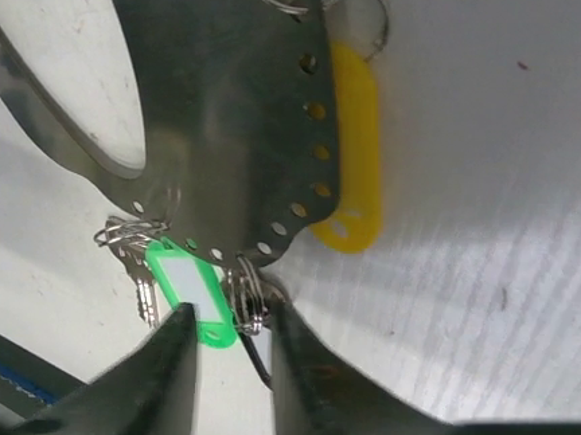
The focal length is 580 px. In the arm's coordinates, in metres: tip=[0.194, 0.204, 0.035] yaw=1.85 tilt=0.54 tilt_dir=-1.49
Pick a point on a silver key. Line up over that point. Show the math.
Silver key: pixel (129, 251)
Where the gripper would land: (262, 274)
Offset right in the image ≈ -0.051 m
Offset up in the image ≈ -0.019 m (measured parallel to the ground, though from here the point appears above the landing spot)
Image right, in the arm's axes = (cos(yaw), sin(yaw)) = (cos(1.85), sin(1.85)) = (-0.276, 0.961)
Image up, in the arm's axes = (-sin(yaw), cos(yaw)) = (-0.961, -0.276)
Move = offset right · image right + offset up · image up = -0.051 · (-0.276, 0.961) + (-0.019) · (-0.961, -0.276) = (0.032, -0.044) m
Goal = tip + move = (0.194, 0.204) + (0.032, -0.044) = (0.226, 0.160) m
Length of the move = √(0.032² + (-0.044)²) = 0.054 m
Lined up before moving (within 0.02 m)? 0.054 ≥ 0.02, so no
